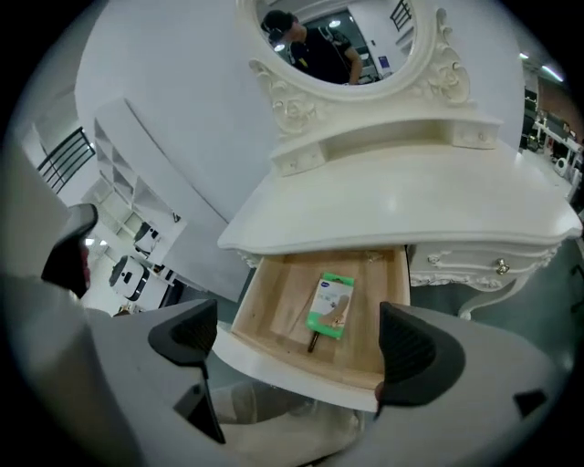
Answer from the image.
Query: How far into the scene is the spot at column 394, row 177, counting from the camera?
A. 1.16 metres
B. 0.43 metres
C. 0.70 metres
D. 0.26 metres
Result: D. 0.26 metres
Query: How far does the camera sit from the spot at column 215, row 185?
A. 0.92 metres
B. 0.54 metres
Result: A. 0.92 metres
Query: Tell me if the spot at column 328, row 134 is nearer to the camera than 0.2 metres.
A. No
B. Yes
Result: A. No
Query: Which is nearer to the camera, would you say: the spot at column 352, row 179 or the spot at column 206, row 279?
A. the spot at column 206, row 279
B. the spot at column 352, row 179
Result: B. the spot at column 352, row 179
Query: how far away is the spot at column 245, row 283 from the camera in this shot
A. 1.57 metres
B. 1.03 metres
Result: A. 1.57 metres
